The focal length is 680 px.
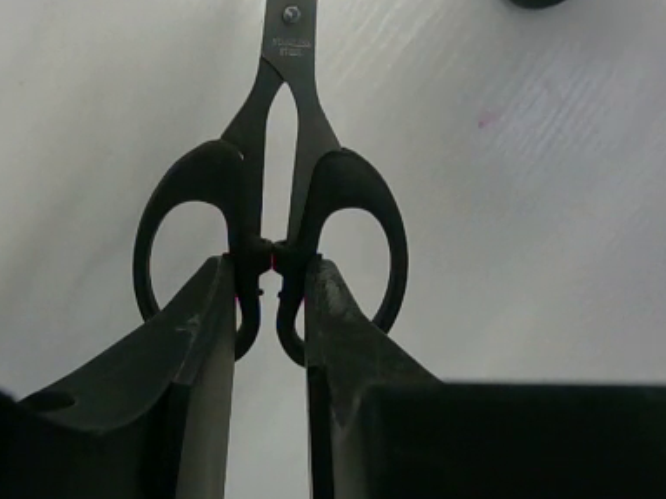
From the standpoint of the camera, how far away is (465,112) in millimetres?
262

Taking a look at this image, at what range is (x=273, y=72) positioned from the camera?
0.130 m

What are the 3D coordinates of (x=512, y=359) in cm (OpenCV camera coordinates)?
(7.6, 4.6, 29.8)

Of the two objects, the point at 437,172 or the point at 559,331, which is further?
the point at 559,331

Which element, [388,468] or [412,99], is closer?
[388,468]

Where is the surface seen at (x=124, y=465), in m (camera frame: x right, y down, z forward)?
(-0.016, 0.016, 0.051)

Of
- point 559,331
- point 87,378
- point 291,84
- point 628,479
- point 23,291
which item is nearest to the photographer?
point 628,479

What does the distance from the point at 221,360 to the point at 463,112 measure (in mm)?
182

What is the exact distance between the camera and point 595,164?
27.7 cm

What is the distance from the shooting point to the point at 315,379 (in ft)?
0.282

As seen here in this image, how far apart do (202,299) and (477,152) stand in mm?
178

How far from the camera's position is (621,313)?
0.301m

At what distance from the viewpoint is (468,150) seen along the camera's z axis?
267mm

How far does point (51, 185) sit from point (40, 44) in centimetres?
5.1

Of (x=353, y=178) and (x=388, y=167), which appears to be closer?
(x=353, y=178)

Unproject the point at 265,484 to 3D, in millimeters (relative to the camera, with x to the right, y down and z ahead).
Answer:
(-29, 100, 297)

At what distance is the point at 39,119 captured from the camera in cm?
23.7

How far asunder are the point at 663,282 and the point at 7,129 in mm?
272

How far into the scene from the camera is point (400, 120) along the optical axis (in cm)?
25.9

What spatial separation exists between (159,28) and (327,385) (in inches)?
7.47

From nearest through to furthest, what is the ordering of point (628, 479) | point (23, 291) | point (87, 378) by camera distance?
point (628, 479) → point (87, 378) → point (23, 291)

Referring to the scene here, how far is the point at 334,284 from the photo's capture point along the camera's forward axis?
0.125 m

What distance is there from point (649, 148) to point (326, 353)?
0.234 metres
